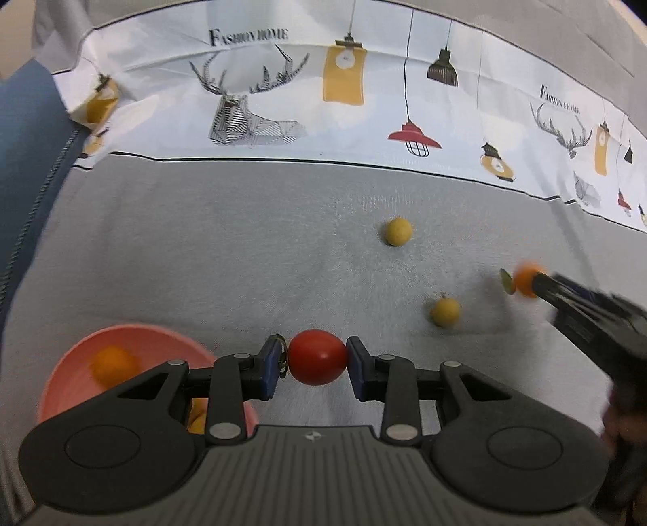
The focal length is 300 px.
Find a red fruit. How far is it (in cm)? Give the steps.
Pixel: (318, 357)
Edge pixels: (318, 329), (318, 385)
Apparent size = 385 − 329 = 56 px
True size ≈ 2.6 cm
Distance = focal length × true size ÷ apparent size = 300 × 2.6 ÷ 56 = 13.9 cm
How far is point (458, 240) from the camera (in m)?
0.31
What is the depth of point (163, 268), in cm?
25.8
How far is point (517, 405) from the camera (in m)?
0.06
